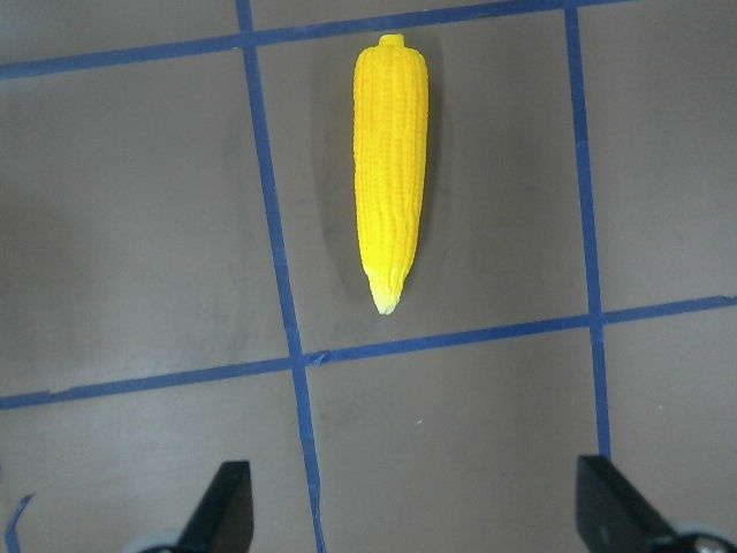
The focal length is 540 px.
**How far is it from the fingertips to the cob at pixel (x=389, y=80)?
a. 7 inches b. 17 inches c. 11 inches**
c

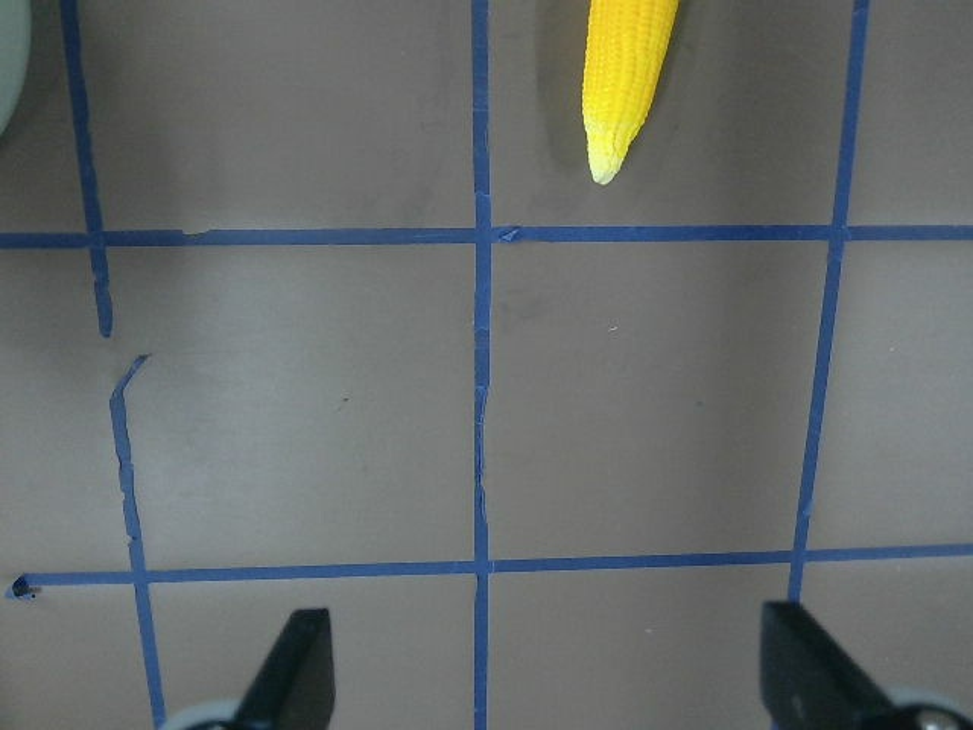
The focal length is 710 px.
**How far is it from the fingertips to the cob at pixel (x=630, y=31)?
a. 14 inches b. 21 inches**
a

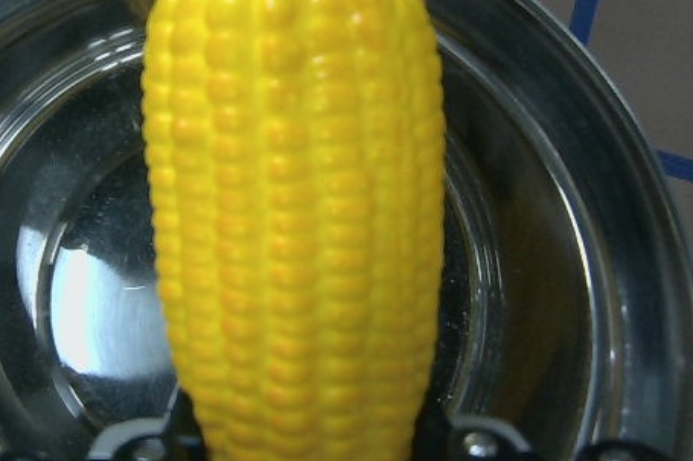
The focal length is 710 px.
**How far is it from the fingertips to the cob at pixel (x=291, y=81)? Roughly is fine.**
3 inches

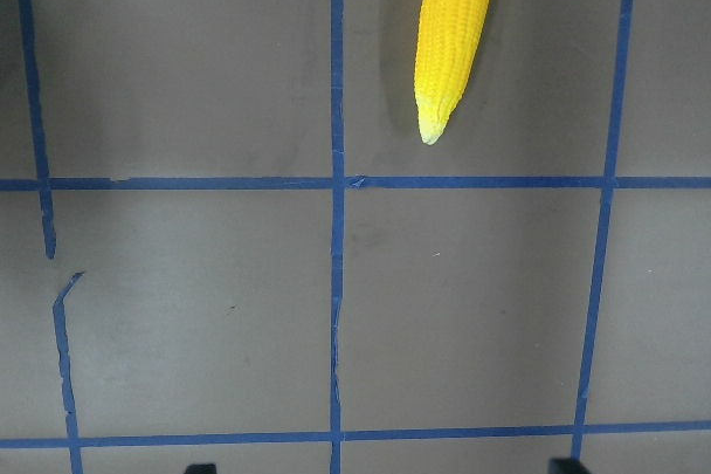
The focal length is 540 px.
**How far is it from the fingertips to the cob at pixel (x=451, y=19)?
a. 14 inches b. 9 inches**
a

